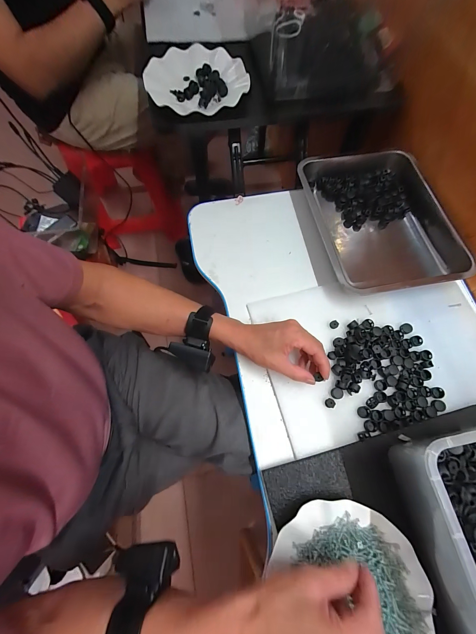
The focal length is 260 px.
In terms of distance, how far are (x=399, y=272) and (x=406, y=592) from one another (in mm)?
463

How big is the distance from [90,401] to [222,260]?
1.019 ft

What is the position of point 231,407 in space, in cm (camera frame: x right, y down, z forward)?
(-1.1, 14.8, 42.8)

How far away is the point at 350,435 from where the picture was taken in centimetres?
38.6

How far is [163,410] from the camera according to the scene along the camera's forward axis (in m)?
0.431

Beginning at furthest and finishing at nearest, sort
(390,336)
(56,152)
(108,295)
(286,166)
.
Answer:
1. (286,166)
2. (56,152)
3. (390,336)
4. (108,295)

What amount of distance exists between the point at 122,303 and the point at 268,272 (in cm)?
25.7

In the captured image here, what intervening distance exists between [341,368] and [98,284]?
0.379 m

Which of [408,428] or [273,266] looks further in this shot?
[273,266]

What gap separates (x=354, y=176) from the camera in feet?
1.807

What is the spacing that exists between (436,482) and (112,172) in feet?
5.166

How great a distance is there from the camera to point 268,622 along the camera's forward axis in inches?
9.19

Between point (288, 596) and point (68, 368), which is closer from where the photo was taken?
point (288, 596)

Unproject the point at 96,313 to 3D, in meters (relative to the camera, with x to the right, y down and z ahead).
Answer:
(-0.207, -0.005, 0.384)

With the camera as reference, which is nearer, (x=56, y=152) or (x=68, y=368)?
(x=68, y=368)

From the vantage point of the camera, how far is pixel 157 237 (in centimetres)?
124.9

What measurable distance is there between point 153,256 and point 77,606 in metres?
1.160

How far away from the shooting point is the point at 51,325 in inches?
12.00

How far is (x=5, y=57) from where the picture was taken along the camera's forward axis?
54.9cm

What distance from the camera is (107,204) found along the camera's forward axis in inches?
55.46

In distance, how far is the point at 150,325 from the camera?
0.396m

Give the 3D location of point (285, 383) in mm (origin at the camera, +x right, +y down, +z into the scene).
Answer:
(75, 105, 411)

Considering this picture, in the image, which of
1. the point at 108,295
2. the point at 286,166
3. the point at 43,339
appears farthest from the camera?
the point at 286,166
